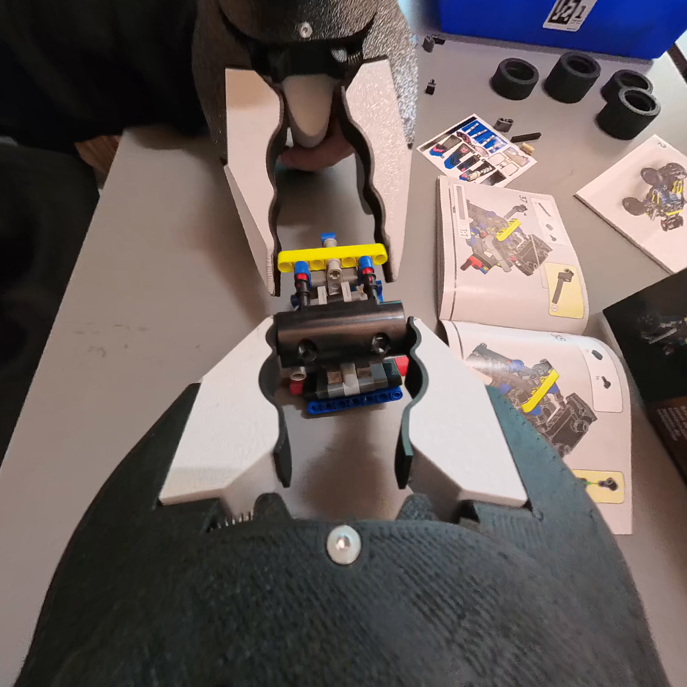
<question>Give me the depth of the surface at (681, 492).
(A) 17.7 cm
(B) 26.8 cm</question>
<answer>(A) 17.7 cm</answer>
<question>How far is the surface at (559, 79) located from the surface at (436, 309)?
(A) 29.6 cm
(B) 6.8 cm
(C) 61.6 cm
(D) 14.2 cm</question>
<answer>(A) 29.6 cm</answer>
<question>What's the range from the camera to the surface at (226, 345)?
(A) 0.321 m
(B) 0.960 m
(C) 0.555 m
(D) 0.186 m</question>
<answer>(D) 0.186 m</answer>
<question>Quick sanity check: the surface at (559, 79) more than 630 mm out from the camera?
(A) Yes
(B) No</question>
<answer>(B) No</answer>
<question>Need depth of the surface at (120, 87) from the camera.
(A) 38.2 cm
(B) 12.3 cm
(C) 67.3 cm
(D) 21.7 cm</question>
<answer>(D) 21.7 cm</answer>
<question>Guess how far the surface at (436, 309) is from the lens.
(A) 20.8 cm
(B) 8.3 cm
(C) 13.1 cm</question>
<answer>(A) 20.8 cm</answer>
